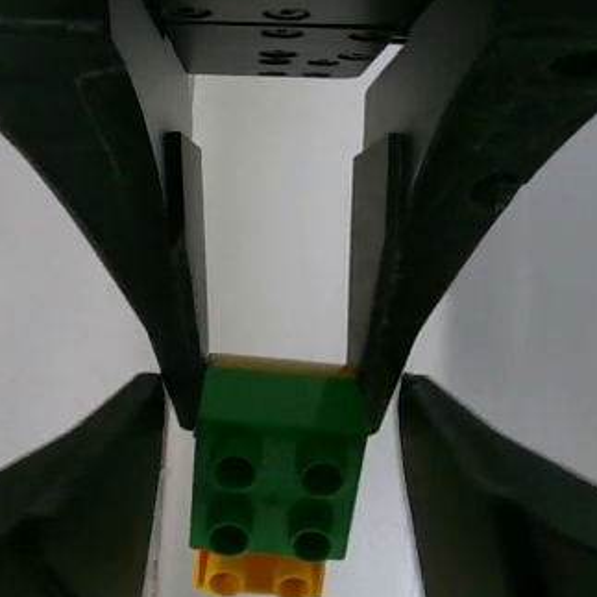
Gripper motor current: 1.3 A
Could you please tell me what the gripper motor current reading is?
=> It is 1.3 A.
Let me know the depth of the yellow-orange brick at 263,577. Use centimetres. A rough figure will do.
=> 16 centimeters
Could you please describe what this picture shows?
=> A black two-fingered gripper is seen from above with a green toy brick between its fingertips and a yellow-orange brick partly visible beneath it, against a plain pale surface.
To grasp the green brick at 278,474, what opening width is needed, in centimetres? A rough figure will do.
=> 3 centimeters
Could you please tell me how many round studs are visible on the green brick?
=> There are four round studs visible on the green brick.
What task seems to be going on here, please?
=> The gripper seems to be picking up or placing toy building bricks.
